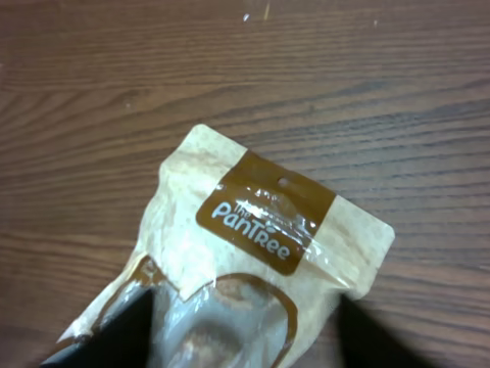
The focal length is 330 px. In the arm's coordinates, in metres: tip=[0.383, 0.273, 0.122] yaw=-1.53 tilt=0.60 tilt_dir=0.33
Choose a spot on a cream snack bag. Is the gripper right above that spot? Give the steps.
Cream snack bag: pixel (256, 243)
Going straight down, the gripper lands at: (282, 267)
Gap right in the picture ≈ -0.014 m
Gap up in the picture ≈ 0.014 m
Picture right, in the arm's axes = (cos(yaw), sin(yaw)) = (cos(-1.53), sin(-1.53)) = (0.041, -0.999)
Picture up, in the arm's axes = (-sin(yaw), cos(yaw)) = (0.999, 0.041)
Move = gap right × picture right + gap up × picture up = -0.014 × (0.041, -0.999) + 0.014 × (0.999, 0.041) = (0.013, 0.015) m
New position = tip + move = (0.383, 0.273) + (0.013, 0.015) = (0.396, 0.288) m
Length of the move = √(0.013² + 0.015²) = 0.01985 m
Lined up (within 0.02 m)? 0.01985 < 0.02, so yes
